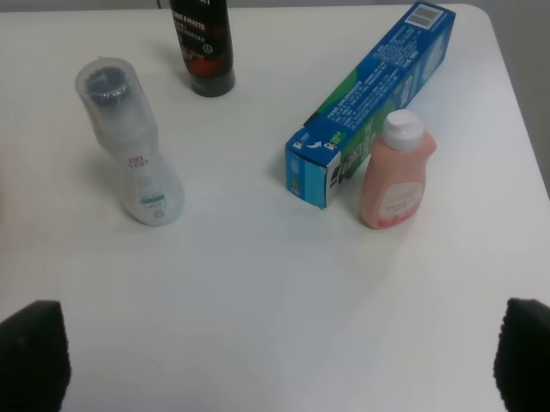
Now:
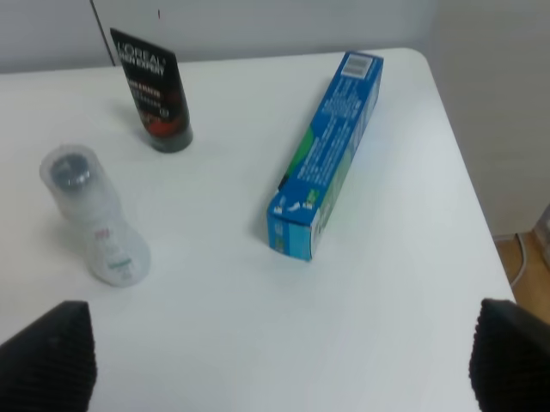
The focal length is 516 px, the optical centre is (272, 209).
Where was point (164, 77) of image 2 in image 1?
[210, 6]
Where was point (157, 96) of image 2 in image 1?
[202, 29]
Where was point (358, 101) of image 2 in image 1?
[415, 51]
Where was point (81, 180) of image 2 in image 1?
[117, 94]
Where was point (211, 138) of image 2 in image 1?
[255, 85]
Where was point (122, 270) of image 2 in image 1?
[154, 207]
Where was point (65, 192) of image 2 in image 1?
[100, 107]
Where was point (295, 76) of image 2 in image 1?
[347, 28]
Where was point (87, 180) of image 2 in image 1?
[123, 95]
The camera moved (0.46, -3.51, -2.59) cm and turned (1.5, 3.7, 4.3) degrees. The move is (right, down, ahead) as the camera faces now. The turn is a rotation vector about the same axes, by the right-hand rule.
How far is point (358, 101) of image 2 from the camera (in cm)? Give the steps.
Same point in image 1: (415, 51)
Lens distortion: small
Corrected for the turn = (415, 51) rotated by (-1.5, -3.7, -4.3) degrees = (367, 59)
Parallax in y = 59 - 101 = -42 px
Pixels from centre = 59 - 209 = -150 px
Depth = (focal length * move down - pixels from centre * move ahead) / parallax = (516 * (-3.51) - (-150) * (-2.59)) / (-42) = (-1811.16 - 388.5) / (-42) = -2199.66 / (-42) = 52.4 cm
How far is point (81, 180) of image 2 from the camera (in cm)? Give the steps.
Same point in image 1: (117, 94)
Lens distortion: small
Corrected for the turn = (117, 94) rotated by (-1.5, -3.7, -4.3) degrees = (73, 119)
Parallax in y = 119 - 180 = -61 px
Pixels from centre = 119 - 209 = -90 px
Depth = (focal length * move down - pixels from centre * move ahead) / parallax = (516 * (-3.51) - (-90) * (-2.59)) / (-61) = (-1811.16 - 233.1) / (-61) = -2044.26 / (-61) = 33.5 cm
